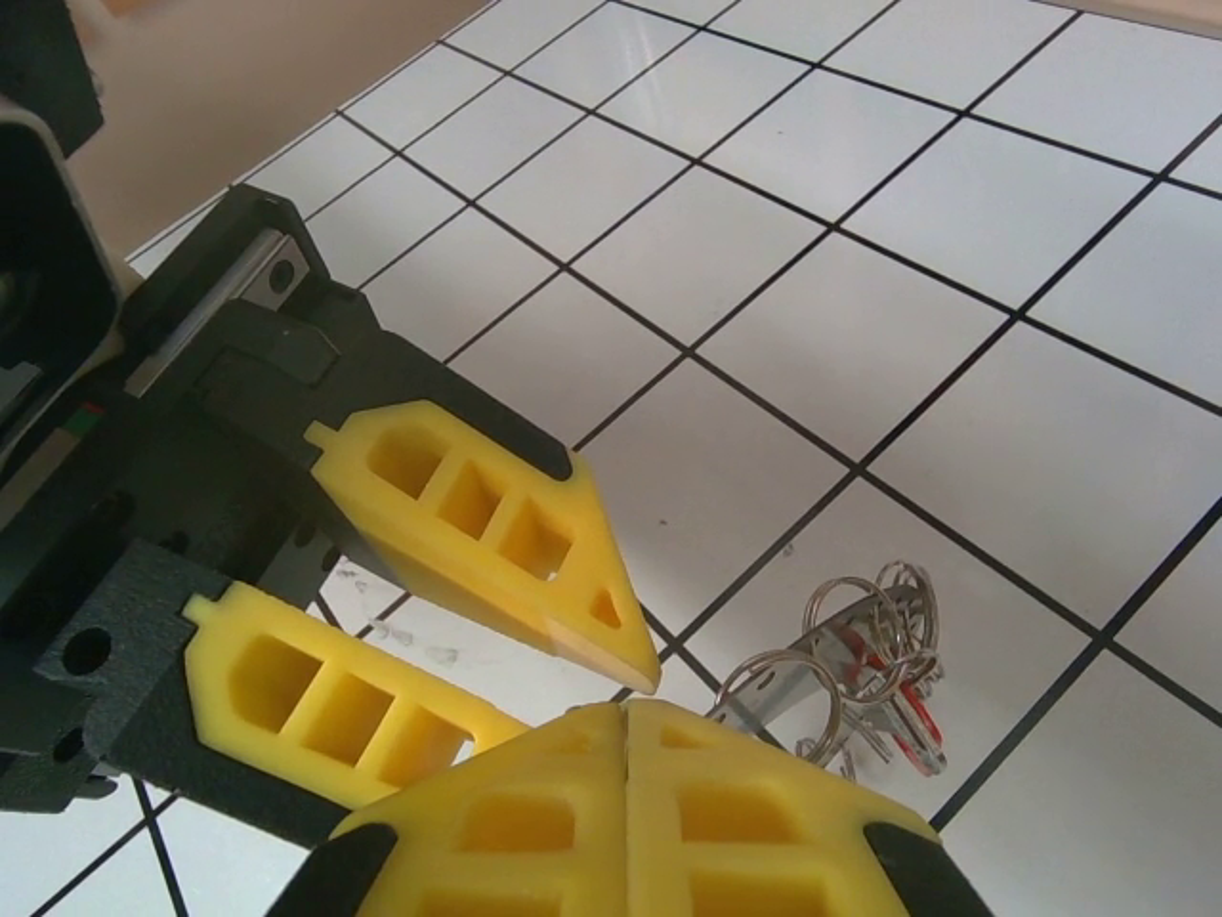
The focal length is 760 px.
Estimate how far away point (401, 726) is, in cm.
10.5
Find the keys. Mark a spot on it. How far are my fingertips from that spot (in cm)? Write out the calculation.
Where the fingertips would meet: at (627, 744), depth ~ 9.3 cm
Keys: at (879, 684), depth ~ 23.9 cm
Forward = object depth - fingertip depth = 23.9 - 9.3 = 14.6 cm
Right of the fingertips ~ 8.3 cm
Down from the fingertips ~ 3.5 cm
Total distance = sqrt(forward**2 + right**2 + down**2) = sqrt(14.6**2 + 8.3**2 + 3.5**2) = 17.2 cm
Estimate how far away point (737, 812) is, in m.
0.072
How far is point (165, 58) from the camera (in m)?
0.558
